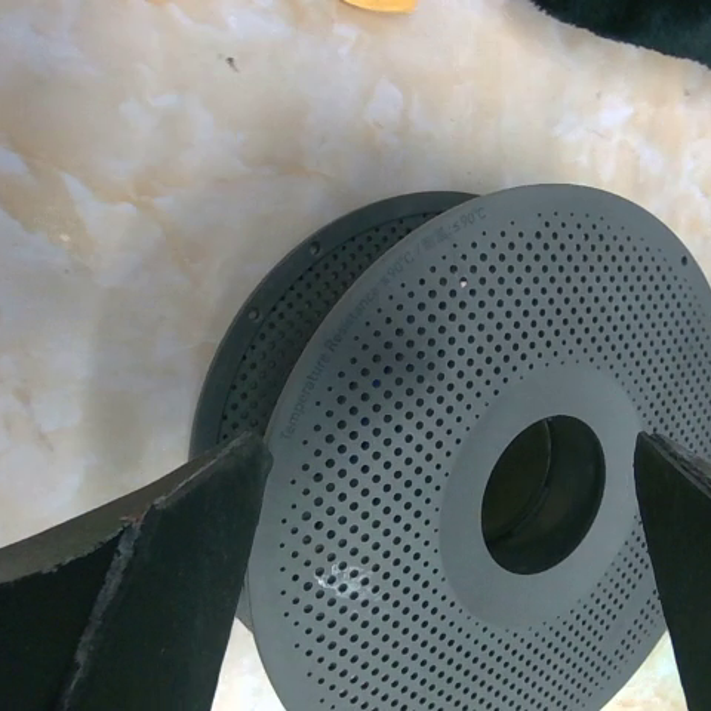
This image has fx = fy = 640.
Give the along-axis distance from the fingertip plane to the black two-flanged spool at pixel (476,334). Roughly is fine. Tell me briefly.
It's 4 centimeters.

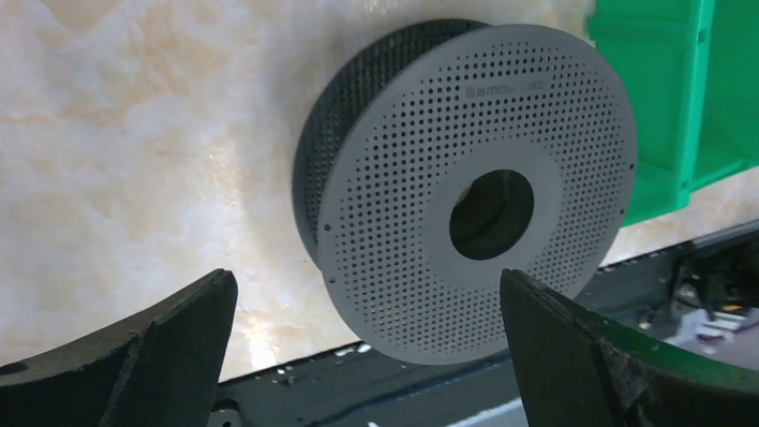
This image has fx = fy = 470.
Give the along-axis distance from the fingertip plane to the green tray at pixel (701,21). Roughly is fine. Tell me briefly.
It's 14 centimeters.

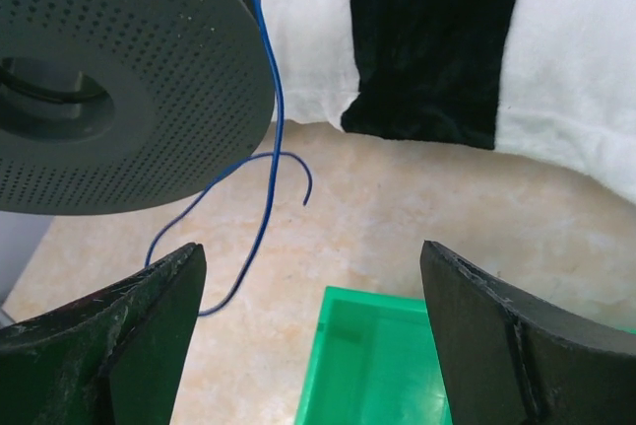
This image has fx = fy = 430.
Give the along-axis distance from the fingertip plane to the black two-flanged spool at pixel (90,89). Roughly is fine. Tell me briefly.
It's 7 centimeters.

